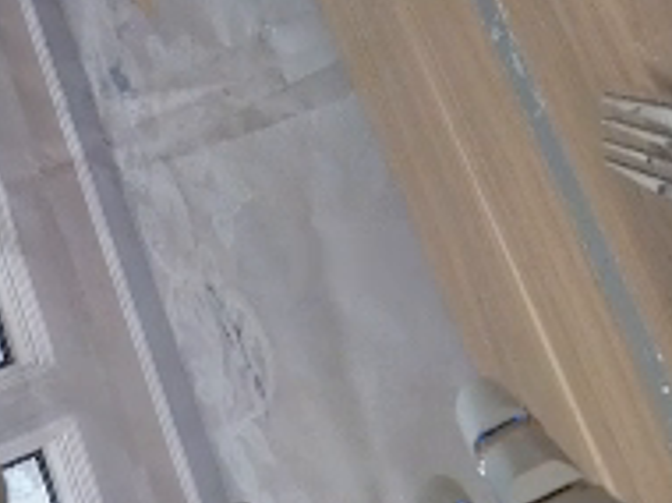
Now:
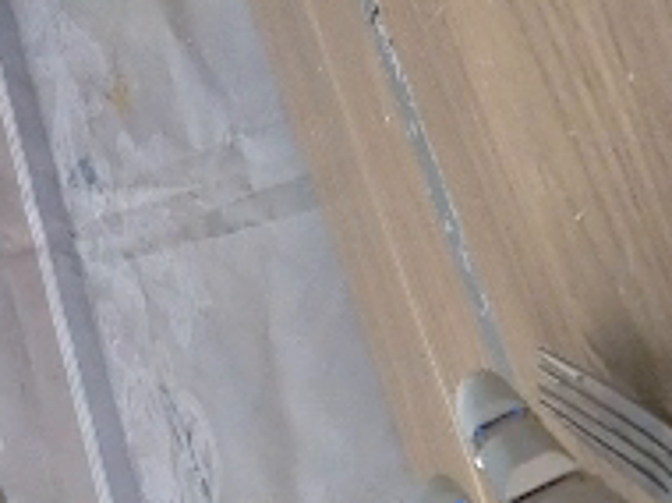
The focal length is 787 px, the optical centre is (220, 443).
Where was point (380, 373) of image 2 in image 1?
[429, 251]
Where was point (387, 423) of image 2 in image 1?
[439, 302]
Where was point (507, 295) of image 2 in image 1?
[563, 83]
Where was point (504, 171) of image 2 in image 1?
out of view
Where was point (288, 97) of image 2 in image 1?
out of view
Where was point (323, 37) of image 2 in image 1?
out of view
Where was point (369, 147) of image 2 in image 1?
out of view
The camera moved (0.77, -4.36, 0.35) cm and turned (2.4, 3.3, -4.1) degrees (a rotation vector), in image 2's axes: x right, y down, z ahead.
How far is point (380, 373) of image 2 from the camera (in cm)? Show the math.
In image 1: (429, 251)
Lens distortion: small, but non-square pixels can throw off triangulation
Estimated depth ≈ 54.0 cm
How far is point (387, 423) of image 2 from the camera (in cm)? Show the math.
In image 1: (439, 302)
Lens distortion: small, but non-square pixels can throw off triangulation
Estimated depth ≈ 55.1 cm
